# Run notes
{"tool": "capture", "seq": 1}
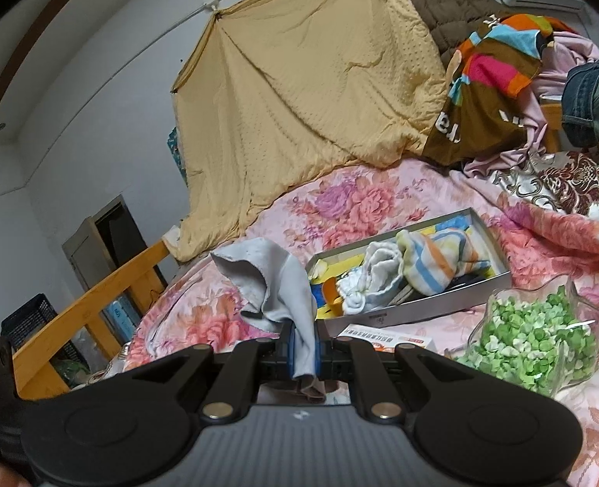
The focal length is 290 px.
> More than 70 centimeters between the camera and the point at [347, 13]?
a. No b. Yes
b. Yes
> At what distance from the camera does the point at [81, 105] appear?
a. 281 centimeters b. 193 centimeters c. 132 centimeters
c. 132 centimeters
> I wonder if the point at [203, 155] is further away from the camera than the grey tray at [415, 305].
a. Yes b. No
a. Yes
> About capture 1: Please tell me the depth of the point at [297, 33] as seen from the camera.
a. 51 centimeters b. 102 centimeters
b. 102 centimeters
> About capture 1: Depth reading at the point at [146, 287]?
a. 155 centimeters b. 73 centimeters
b. 73 centimeters
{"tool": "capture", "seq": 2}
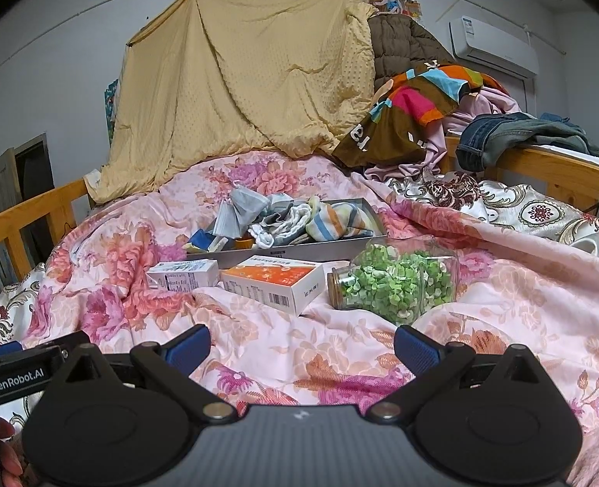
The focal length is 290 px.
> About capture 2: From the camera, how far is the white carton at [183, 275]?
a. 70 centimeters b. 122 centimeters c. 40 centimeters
c. 40 centimeters
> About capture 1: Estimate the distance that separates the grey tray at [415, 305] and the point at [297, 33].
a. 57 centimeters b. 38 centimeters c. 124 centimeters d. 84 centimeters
c. 124 centimeters
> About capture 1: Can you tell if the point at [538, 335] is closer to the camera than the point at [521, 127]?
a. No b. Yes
b. Yes
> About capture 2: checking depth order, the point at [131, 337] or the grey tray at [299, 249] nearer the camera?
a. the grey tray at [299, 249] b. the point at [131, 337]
b. the point at [131, 337]
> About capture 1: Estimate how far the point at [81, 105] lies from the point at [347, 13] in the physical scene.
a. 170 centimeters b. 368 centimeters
a. 170 centimeters
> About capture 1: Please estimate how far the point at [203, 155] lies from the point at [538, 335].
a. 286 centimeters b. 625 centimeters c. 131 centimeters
c. 131 centimeters
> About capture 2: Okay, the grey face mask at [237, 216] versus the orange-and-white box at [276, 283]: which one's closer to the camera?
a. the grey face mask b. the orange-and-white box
b. the orange-and-white box
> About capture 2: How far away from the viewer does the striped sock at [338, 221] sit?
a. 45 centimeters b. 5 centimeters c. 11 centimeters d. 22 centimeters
a. 45 centimeters
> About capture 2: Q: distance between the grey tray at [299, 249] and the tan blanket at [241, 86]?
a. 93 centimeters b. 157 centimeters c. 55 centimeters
a. 93 centimeters
